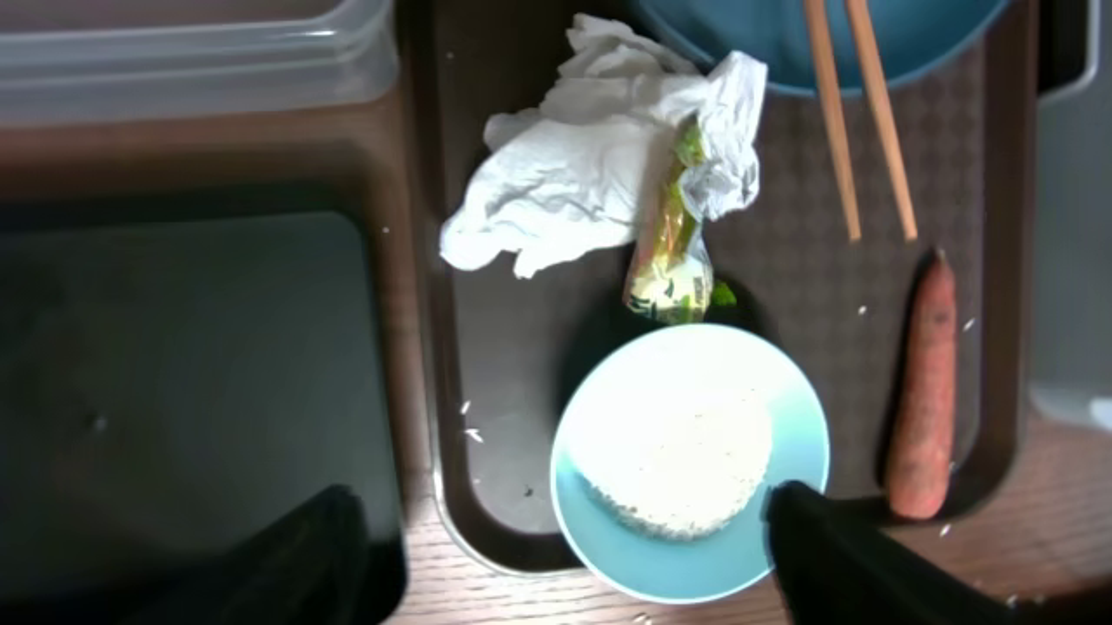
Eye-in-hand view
[INFO] length estimate for the carrot at pixel (916, 476) (cm): 13.2
[INFO] the light-blue bowl at pixel (701, 356) observed depth (cm): 25.3
[INFO] lens-to-blue plate at pixel (928, 28) distance (cm): 24.0
